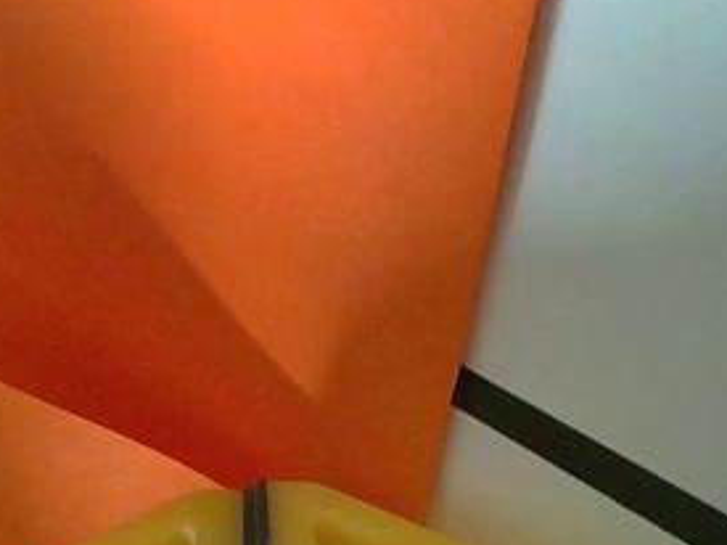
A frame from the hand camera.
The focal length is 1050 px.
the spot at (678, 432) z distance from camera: 9 cm
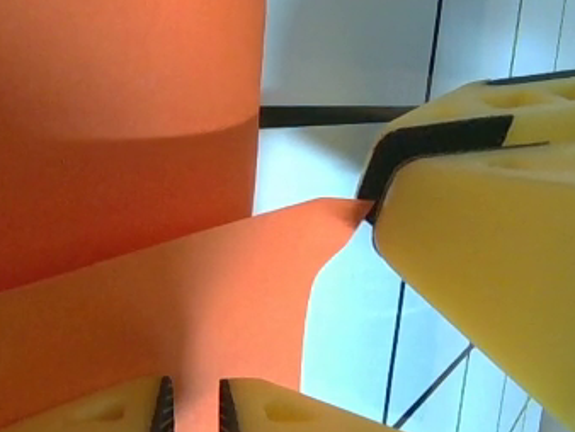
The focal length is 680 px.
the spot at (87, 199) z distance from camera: 8 cm
